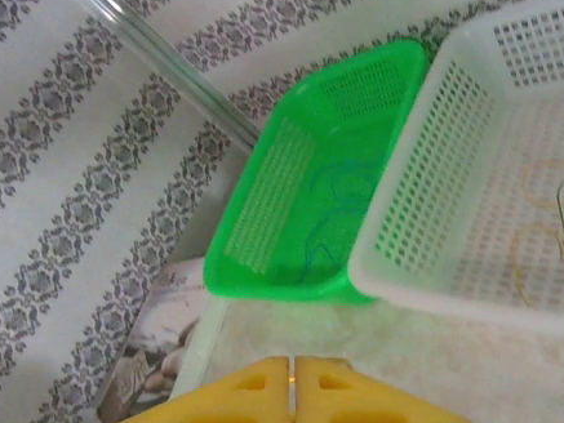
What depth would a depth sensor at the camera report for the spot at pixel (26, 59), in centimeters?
Roughly 74.2 centimetres

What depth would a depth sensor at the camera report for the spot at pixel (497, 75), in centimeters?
Roughly 58.3 centimetres

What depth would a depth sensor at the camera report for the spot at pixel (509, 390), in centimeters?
Roughly 42.5 centimetres

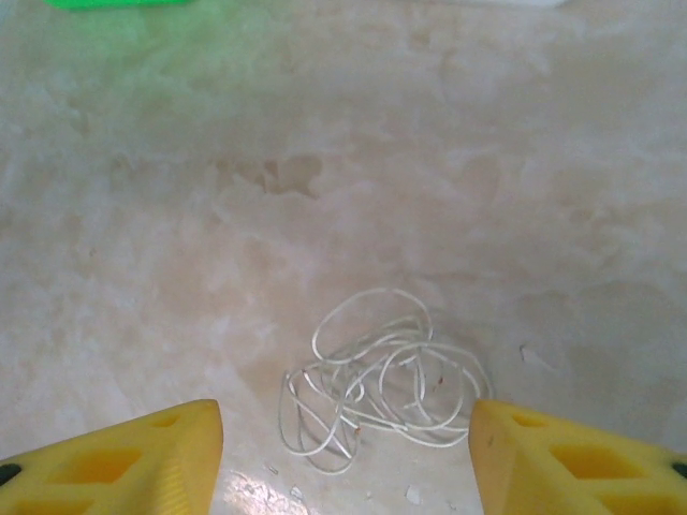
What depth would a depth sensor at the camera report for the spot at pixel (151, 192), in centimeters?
Roughly 28.5 centimetres

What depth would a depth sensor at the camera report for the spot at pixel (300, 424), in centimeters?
Roughly 20.5 centimetres

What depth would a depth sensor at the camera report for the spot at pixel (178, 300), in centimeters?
Roughly 25.2 centimetres

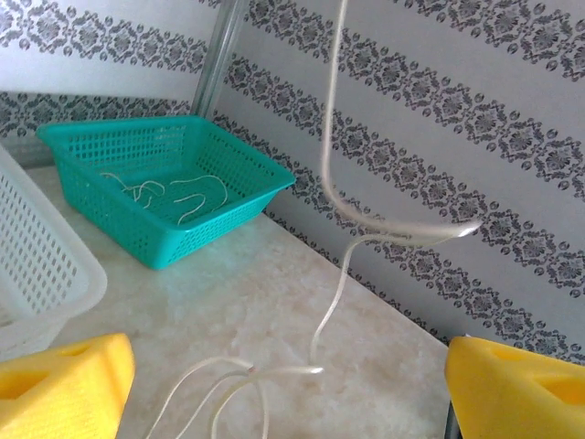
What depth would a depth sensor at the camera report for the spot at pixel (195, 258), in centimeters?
Roughly 54.4 centimetres

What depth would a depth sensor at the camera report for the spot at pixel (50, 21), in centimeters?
Roughly 50.3 centimetres

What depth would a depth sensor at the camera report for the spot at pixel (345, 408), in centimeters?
Roughly 43.3 centimetres

